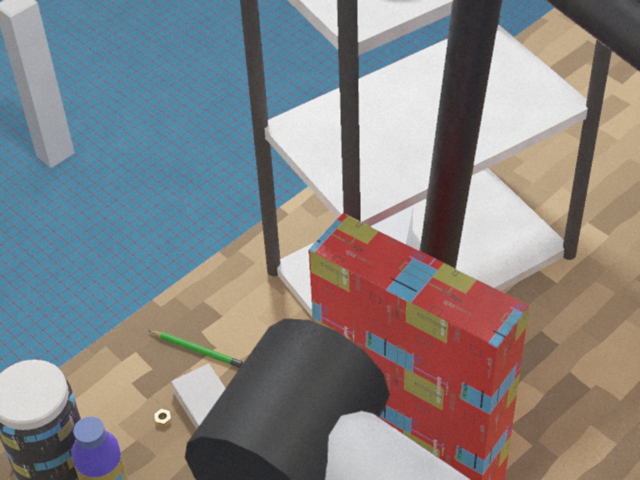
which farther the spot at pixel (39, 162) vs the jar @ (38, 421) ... the spot at pixel (39, 162)
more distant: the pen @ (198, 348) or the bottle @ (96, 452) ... the pen
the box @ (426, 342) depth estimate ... 117 cm
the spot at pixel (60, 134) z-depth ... 292 cm
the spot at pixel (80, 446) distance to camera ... 127 cm
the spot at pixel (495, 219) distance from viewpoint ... 159 cm
